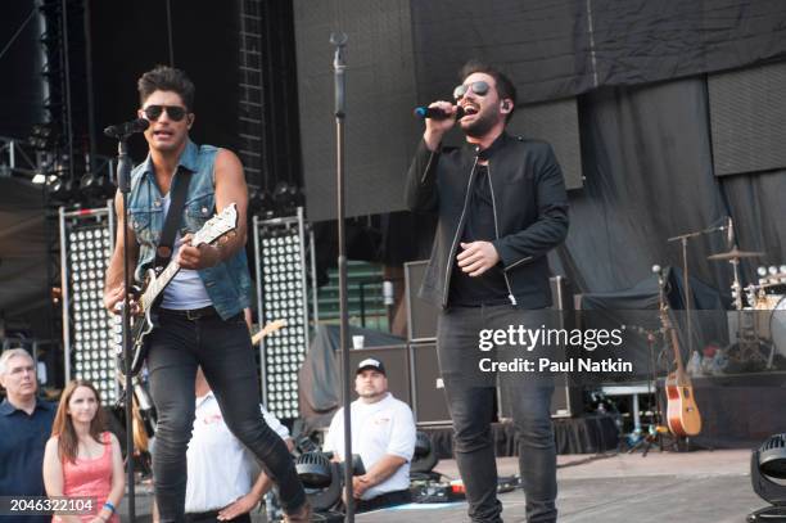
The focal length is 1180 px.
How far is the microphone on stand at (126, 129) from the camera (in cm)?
438.7
